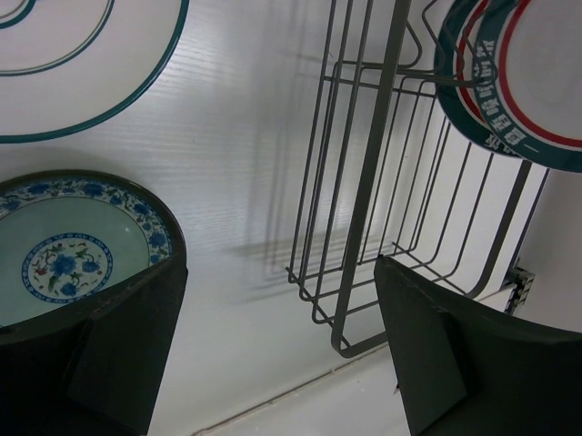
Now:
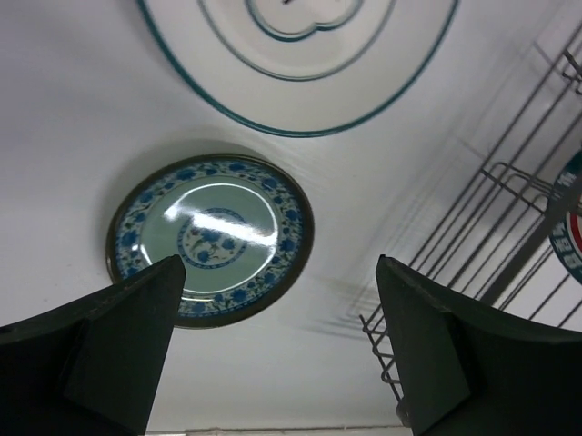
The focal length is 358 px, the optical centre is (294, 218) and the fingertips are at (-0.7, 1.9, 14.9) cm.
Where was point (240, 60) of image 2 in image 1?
out of view
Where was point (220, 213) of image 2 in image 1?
[58, 241]
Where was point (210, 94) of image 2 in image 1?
out of view
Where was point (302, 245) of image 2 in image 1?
[171, 233]
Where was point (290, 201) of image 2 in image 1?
[128, 196]
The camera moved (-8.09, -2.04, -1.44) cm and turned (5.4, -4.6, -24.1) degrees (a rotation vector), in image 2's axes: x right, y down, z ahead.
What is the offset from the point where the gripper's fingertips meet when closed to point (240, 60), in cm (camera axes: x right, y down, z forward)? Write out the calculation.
In image 1: out of view, so can't triangulate
Depth ≈ 21.5 cm
Right of the camera = (x - centre x) * depth / focal length = (240 - 294) * 21.5 / 358 = -3.2 cm
Down from the camera = (y - centre y) * depth / focal length = (60 - 218) * 21.5 / 358 = -9.5 cm
From the fingertips = (right, down, depth) - fingertips = (-3.2, -9.5, 21.5) - (-0.7, 1.9, 14.9) = (-2.5, -11.4, 6.6) cm
If I closed now, would that point be between the fingertips? no
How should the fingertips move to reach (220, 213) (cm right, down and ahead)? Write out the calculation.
In image 1: (58, 241)
Lens distortion: small
Without the rotation = (58, 241) rotated by (-5.4, 4.6, 24.1) degrees = (101, 184)
Parallax in x = 101 - 220 = -119 px
Pixels from centre = 101 - 294 = -193 px
Depth = (focal length * move right - pixels from centre * move ahead) / parallax = (358 * (-8.09) - (-193) * (-1.44)) / (-119) = (-2896.22 - 277.92) / (-119) = -3174.14 / (-119) = 26.7 cm
Right of the camera = (x - centre x) * depth / focal length = (220 - 294) * 26.7 / 358 = -5.5 cm
Down from the camera = (y - centre y) * depth / focal length = (213 - 218) * 26.7 / 358 = -0.4 cm
From the fingertips = (right, down, depth) - fingertips = (-5.5, -0.4, 26.7) - (-0.7, 1.9, 14.9) = (-4.8, -2.3, 11.8) cm
If I closed now, would that point be between the fingertips? no
